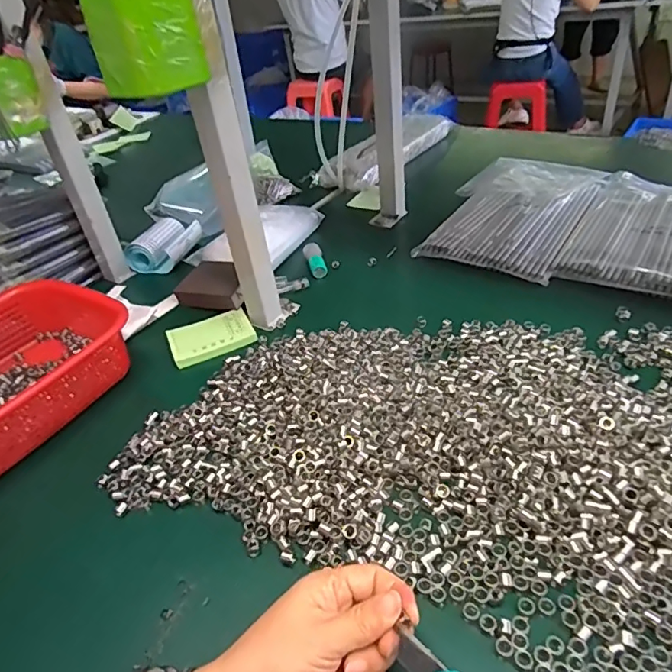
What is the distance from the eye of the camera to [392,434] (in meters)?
0.444

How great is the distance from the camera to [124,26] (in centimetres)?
38.3

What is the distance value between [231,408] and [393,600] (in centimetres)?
27.0

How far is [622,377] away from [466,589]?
0.874 feet

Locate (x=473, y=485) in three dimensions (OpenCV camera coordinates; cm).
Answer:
(10.8, 11.7, 40.6)

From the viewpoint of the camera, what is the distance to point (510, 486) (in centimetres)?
39.2

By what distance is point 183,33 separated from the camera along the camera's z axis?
41.1cm

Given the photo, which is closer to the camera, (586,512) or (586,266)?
(586,512)

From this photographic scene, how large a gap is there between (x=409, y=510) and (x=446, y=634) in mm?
90

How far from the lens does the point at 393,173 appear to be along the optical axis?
0.809m

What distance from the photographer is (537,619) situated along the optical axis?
324mm

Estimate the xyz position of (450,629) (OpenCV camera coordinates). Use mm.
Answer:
(73, 188, 330)

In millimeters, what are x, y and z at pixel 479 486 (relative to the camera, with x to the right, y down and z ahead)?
(112, 117, 403)

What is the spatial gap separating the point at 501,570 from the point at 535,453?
0.095 metres

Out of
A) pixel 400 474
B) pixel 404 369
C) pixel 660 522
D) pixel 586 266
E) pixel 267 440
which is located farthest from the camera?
pixel 586 266

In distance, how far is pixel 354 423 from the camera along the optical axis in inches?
17.79

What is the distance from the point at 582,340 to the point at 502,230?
0.244 meters

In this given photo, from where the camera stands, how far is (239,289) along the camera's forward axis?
634mm

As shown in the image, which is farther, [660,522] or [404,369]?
[404,369]

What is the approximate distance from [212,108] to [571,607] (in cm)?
48.6

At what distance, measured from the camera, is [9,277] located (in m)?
0.684

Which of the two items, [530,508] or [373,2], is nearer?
[530,508]

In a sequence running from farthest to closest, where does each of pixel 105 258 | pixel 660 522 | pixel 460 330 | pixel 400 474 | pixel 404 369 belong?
pixel 105 258 > pixel 460 330 > pixel 404 369 > pixel 400 474 > pixel 660 522
